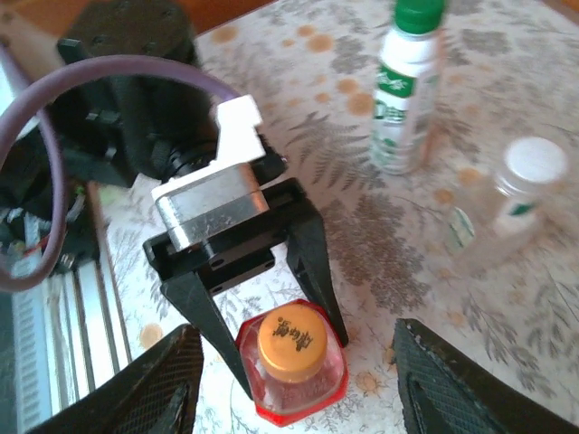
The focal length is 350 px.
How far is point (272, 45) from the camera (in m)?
0.573
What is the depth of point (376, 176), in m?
0.432
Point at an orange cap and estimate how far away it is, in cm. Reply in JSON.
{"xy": [291, 342], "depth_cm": 14.6}
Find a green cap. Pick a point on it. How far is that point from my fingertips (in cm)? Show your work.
Where the fingertips would meet: at (298, 338), depth ≈ 9.6 cm
Green cap: at (418, 14), depth ≈ 26.0 cm
Forward = object depth − fingertip depth = 26.0 − 9.6 = 16.4 cm
Right of the fingertips ≈ 9.3 cm
Down from the fingertips ≈ -18.6 cm
Total distance = √(forward² + right² + down²) = √(16.4² + 9.3² + (-18.6)²) = 26.5 cm
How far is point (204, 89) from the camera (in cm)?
15.7
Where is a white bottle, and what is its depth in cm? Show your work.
Pixel: (403, 108)
Opposite edges: (376, 82), (436, 89)
Size in the image = √((436 − 376)² + (89 − 82)²) = 60 px
Real size ≈ 5.4 cm
Depth = focal length × real size ÷ size in the image = 350 × 5.4 ÷ 60 = 31.5 cm
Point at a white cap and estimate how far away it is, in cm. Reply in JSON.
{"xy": [534, 161], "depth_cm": 23.0}
